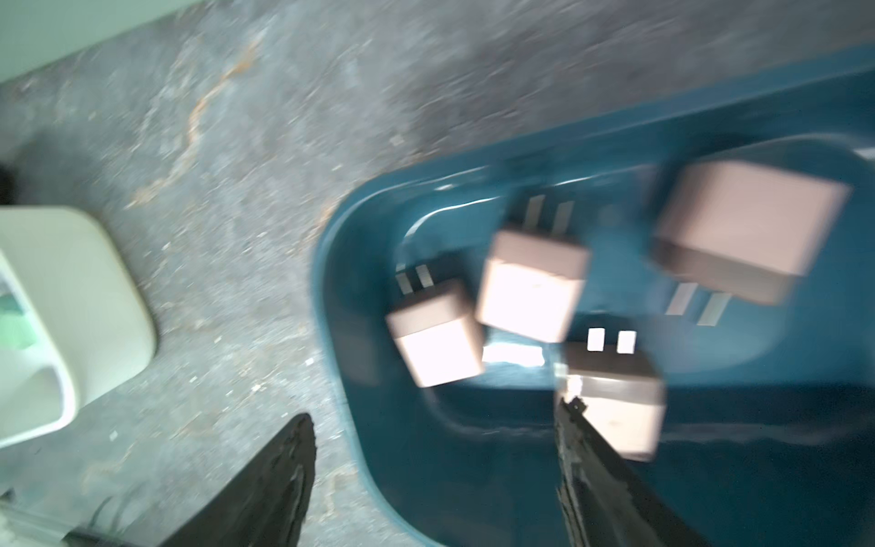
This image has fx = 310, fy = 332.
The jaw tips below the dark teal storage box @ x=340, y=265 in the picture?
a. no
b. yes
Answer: b
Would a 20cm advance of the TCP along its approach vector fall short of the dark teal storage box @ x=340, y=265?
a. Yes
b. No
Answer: b
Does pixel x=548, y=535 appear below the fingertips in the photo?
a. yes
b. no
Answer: a
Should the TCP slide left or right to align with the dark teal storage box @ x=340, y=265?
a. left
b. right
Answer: a
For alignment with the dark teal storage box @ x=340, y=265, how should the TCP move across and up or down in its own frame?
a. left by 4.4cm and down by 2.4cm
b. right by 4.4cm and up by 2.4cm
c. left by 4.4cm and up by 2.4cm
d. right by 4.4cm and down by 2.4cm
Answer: c
